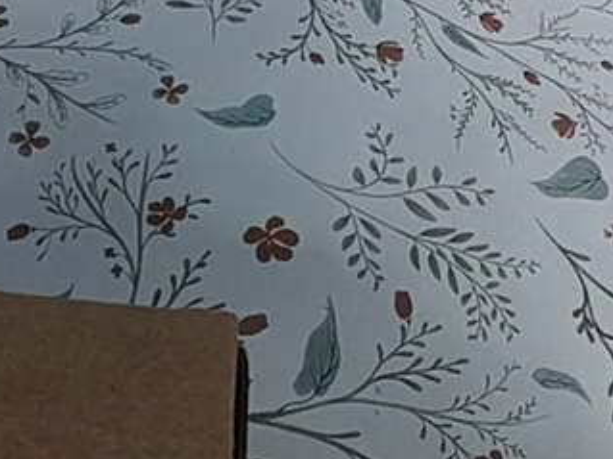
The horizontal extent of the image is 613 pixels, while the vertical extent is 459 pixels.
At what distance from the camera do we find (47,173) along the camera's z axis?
213 millimetres

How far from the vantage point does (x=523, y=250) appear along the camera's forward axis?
0.228 metres

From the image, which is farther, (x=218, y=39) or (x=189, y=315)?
(x=218, y=39)

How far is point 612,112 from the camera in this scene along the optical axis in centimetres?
26.0

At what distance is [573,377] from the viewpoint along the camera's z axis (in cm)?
21.2

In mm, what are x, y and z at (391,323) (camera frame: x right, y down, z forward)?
(27, 31, 211)

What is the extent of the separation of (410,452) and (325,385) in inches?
1.35

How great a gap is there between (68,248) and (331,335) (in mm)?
89

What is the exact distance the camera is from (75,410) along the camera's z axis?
0.271ft

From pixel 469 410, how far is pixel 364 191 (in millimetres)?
83

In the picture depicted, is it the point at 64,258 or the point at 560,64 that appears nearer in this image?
the point at 64,258

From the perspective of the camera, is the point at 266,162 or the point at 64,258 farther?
the point at 266,162

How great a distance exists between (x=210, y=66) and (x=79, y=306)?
155 mm

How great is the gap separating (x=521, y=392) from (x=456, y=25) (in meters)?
0.151

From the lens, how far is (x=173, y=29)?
0.244 meters

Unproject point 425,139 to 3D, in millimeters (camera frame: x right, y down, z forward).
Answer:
(44, -33, 240)

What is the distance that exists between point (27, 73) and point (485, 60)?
0.183m

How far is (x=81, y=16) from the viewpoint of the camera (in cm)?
24.1

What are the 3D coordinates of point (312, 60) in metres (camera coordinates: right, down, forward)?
(0.003, -0.065, 0.247)

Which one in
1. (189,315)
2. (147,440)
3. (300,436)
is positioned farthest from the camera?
(300,436)

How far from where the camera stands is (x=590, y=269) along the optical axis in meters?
0.229

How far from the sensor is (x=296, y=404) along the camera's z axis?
19.7 centimetres

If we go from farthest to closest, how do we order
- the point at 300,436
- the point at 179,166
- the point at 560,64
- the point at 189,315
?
the point at 560,64 > the point at 179,166 > the point at 300,436 > the point at 189,315
